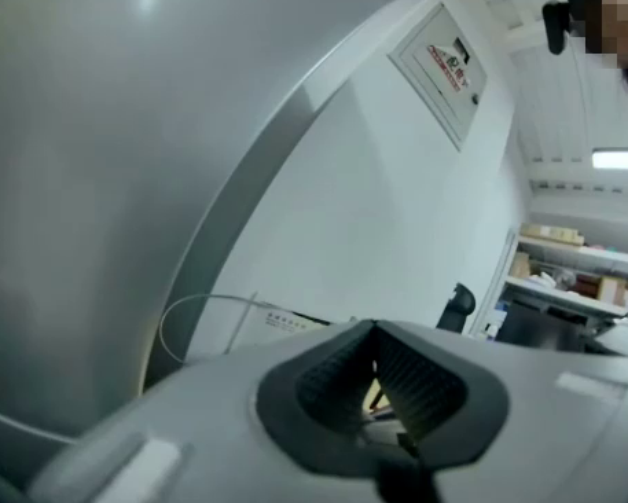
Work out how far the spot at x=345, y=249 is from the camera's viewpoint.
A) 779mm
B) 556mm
B
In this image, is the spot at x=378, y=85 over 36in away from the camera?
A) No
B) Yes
A
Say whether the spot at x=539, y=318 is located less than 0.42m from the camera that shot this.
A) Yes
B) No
B
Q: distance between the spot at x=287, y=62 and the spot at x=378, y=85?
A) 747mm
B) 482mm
B
